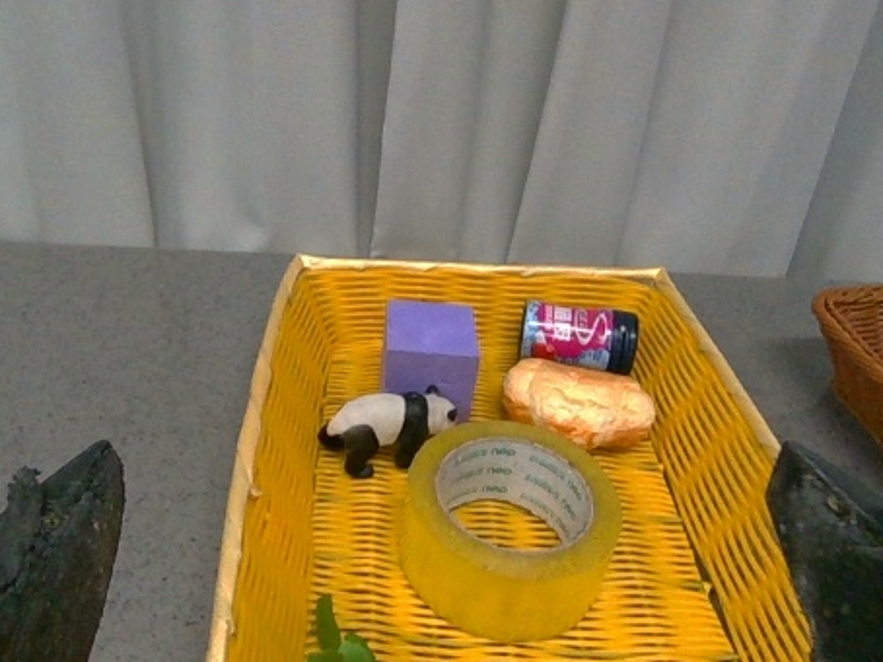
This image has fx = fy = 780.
width of the tape located at column 504, row 594: 10 cm
sensor-to-tape located at column 504, row 594 distance: 37 cm
distance from the yellow tray basket located at column 689, row 649 to the tape located at column 504, row 594: 11 cm
